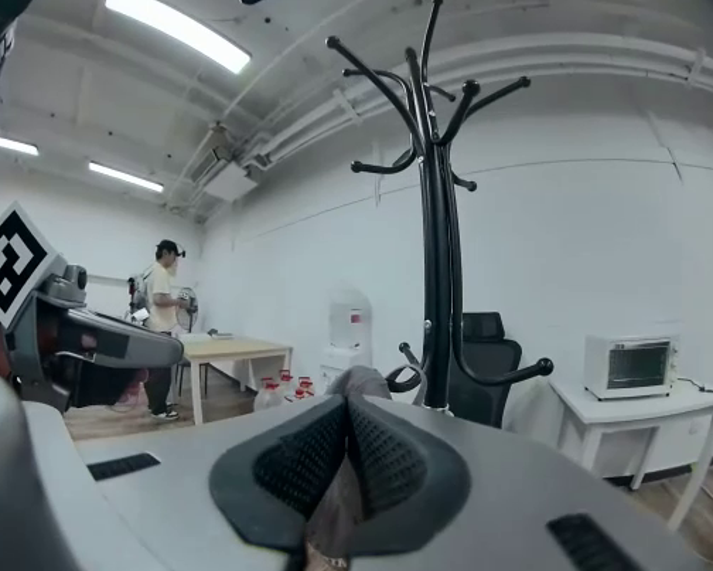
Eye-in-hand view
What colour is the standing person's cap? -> The person's cap is black.
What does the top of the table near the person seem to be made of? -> Light wood or wood laminate
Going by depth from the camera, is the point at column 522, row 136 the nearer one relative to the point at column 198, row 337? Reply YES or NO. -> YES.
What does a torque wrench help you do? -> It helps you tighten a bolt or nut to a chosen torque.
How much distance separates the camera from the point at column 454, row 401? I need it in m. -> It's roughly 1.09 m from the lens.
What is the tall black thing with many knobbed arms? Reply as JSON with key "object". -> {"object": "coat rack"}
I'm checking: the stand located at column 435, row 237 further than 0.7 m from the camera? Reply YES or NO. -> NO.
